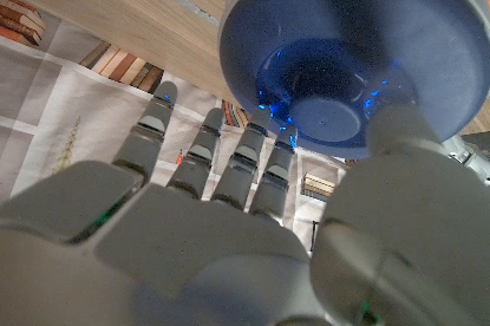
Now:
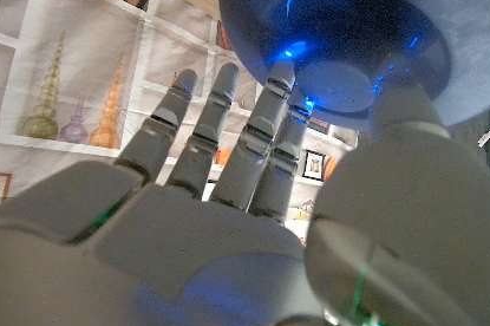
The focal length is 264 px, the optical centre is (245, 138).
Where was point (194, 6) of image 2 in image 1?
[200, 88]
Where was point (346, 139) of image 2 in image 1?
hidden
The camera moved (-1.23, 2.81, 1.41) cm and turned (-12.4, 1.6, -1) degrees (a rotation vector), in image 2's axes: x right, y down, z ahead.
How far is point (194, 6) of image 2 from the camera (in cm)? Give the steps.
Match in image 1: (200, 88)
Lens distortion: small, but non-square pixels can throw off triangulation
Estimated depth: about 72.2 cm
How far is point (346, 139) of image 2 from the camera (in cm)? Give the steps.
Match in image 1: hidden, so can't triangulate
Estimated depth: about 105.2 cm
